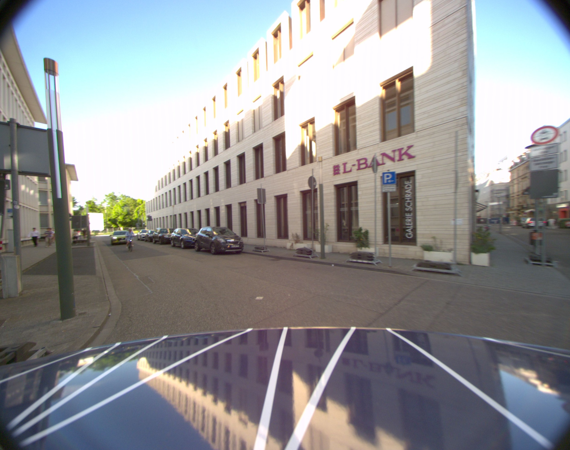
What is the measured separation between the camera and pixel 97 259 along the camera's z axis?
1230cm

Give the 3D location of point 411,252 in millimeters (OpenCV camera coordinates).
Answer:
(4982, 994, 7962)

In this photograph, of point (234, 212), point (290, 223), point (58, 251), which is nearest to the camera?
point (58, 251)

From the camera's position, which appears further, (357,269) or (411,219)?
(411,219)

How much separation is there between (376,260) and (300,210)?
5.32 meters

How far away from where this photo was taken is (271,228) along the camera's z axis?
46.5 ft

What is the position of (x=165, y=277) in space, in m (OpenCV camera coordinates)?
(-4.21, 1.76, 7.01)

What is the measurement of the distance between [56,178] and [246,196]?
514 inches

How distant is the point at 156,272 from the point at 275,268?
4.81m

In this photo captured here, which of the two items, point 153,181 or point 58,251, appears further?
point 153,181

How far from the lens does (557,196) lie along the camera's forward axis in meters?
35.2

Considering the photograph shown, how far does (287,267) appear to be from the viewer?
841cm

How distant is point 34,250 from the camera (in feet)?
54.8

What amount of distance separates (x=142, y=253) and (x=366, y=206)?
14.9 metres

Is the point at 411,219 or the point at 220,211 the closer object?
the point at 411,219

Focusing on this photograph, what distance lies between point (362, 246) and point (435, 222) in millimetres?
2916

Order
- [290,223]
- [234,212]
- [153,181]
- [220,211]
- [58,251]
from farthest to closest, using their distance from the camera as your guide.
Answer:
[153,181]
[220,211]
[234,212]
[290,223]
[58,251]

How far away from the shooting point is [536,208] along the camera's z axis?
1664 inches

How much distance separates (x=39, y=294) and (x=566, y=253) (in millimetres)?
20976

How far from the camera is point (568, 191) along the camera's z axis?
105ft

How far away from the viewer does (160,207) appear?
38.3 meters

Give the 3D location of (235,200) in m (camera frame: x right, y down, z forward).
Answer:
(-4.41, -2.34, 17.57)

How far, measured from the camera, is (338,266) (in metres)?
7.84
